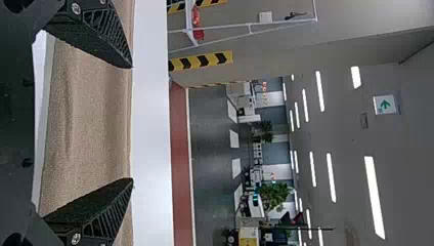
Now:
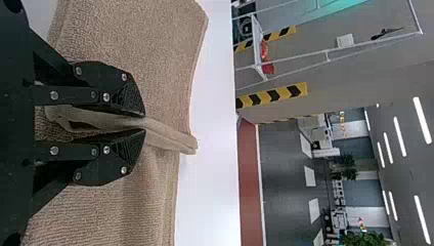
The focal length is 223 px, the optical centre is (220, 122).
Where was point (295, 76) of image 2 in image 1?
[222, 44]
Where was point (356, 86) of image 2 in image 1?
[271, 58]
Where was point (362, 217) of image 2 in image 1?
[274, 172]
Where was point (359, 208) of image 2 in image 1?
[272, 165]
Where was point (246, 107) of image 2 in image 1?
[177, 70]
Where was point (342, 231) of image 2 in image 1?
[257, 183]
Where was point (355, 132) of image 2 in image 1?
[274, 102]
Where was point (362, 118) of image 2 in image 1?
[281, 89]
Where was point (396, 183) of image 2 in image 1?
[300, 144]
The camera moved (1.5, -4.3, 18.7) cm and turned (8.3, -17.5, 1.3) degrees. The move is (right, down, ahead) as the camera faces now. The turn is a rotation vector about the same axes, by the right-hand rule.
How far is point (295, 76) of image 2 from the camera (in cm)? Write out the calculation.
Same point in image 1: (222, 44)
Lens distortion: small
With the camera's turn undone = (222, 44) rotated by (-8.3, 17.5, -1.3) degrees = (290, 75)
Shift in x = 290 − 295 = -5 px, too small to triangulate
Depth ≈ 204.1 cm
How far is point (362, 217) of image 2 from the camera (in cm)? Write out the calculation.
Same point in image 1: (274, 172)
Lens distortion: small
With the camera's turn undone = (274, 172) rotated by (-8.3, 17.5, -1.3) degrees = (362, 215)
Shift in y = 215 − 217 = -2 px, too small to triangulate
Depth ≈ 1177.7 cm
